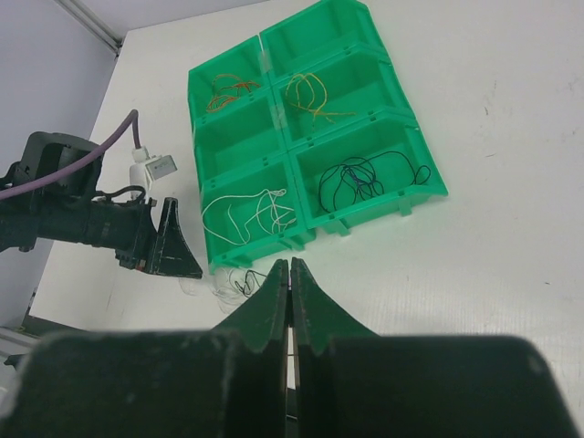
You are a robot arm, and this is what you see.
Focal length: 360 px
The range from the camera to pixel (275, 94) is 0.537m.
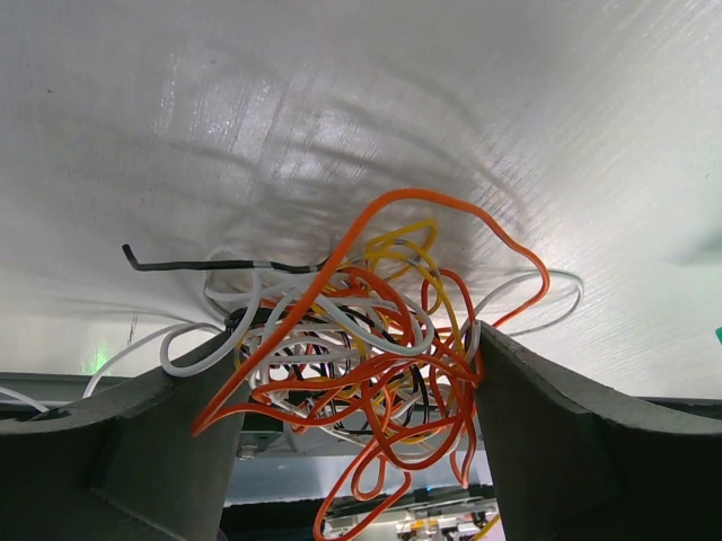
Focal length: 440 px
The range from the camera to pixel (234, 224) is 0.105m.
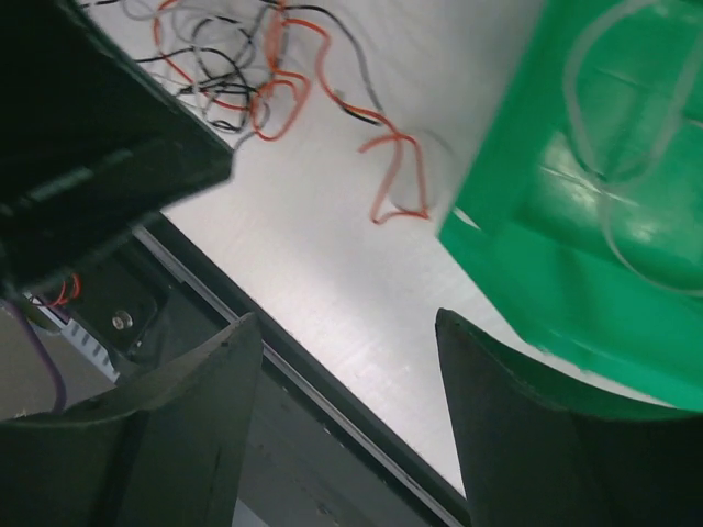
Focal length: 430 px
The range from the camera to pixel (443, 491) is 0.286m.
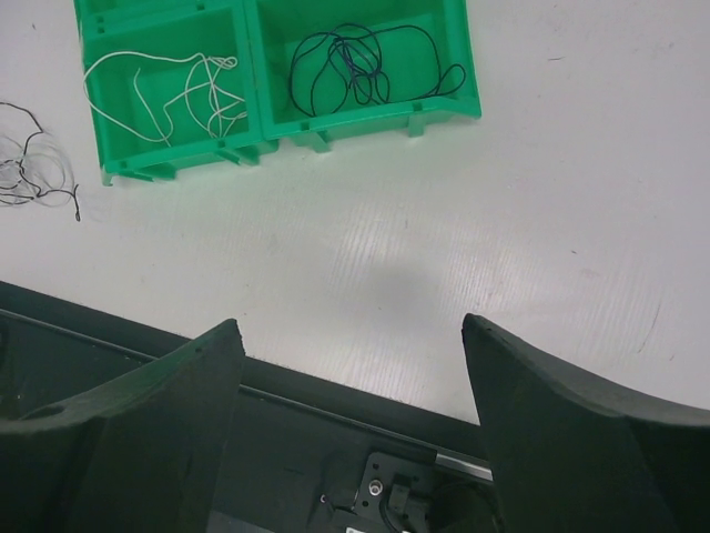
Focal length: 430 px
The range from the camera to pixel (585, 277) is 0.392m.
